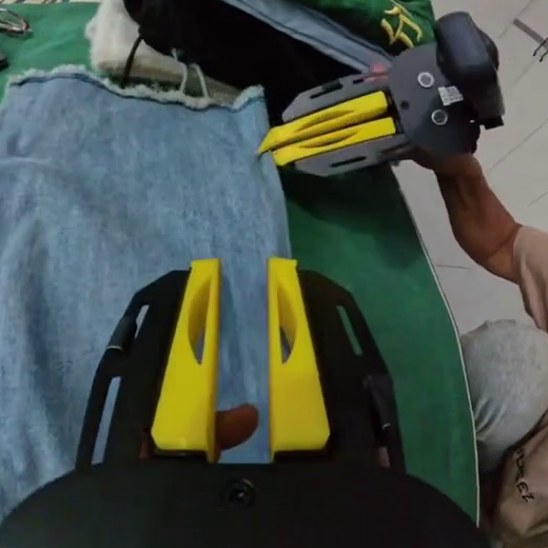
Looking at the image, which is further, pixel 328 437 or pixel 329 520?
pixel 328 437

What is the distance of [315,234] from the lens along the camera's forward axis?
345 millimetres

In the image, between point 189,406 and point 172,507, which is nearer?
point 172,507

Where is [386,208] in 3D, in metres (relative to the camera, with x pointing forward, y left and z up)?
(0.429, -0.172, 0.099)

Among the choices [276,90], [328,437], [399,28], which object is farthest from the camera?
[276,90]

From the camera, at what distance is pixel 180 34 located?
0.29 metres

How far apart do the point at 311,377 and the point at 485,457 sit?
17.63 inches

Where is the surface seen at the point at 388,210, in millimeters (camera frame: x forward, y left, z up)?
(430, -176, 96)

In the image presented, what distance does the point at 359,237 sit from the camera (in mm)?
377

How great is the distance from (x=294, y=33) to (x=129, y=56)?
21.1 cm

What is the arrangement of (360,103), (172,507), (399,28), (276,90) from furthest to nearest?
(276,90)
(399,28)
(360,103)
(172,507)

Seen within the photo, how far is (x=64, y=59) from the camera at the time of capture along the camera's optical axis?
0.29 metres

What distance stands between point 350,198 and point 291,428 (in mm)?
380

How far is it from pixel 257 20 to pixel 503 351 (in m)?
0.52

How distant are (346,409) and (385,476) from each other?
2.2cm

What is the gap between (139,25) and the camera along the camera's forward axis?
0.29 metres

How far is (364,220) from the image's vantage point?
0.40 m

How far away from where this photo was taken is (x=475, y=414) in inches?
13.38

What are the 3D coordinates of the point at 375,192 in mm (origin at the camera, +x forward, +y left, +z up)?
(438, -159, 126)

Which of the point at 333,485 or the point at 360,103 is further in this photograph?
the point at 360,103

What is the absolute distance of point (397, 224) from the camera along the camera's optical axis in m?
0.42

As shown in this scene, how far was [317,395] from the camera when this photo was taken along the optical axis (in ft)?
0.24

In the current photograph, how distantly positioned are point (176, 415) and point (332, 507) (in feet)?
0.14
